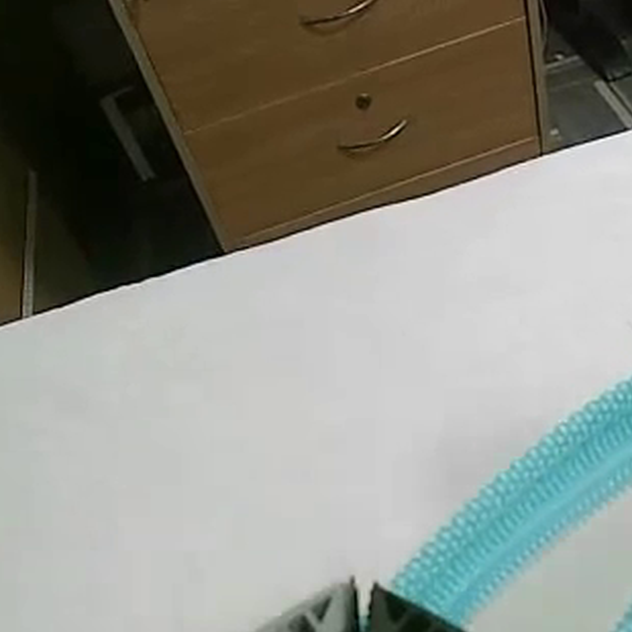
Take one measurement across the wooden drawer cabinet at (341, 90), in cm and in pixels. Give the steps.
True span ≈ 67.4 cm
Endpoints: (153, 90), (535, 90)
Span in pixels = 535 - 153 = 382 px
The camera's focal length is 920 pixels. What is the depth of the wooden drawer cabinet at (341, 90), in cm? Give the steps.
Distance from the camera = focal length · true span / span in pixels = 920 · 67.4 / 382 = 162.3 cm
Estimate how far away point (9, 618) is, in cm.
48.9
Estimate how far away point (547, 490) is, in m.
0.146
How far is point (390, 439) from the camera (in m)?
0.509
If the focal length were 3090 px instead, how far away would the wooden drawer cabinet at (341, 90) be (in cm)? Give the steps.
Distance from the camera = focal length · true span / span in pixels = 3090 · 67.4 / 382 = 545.2 cm
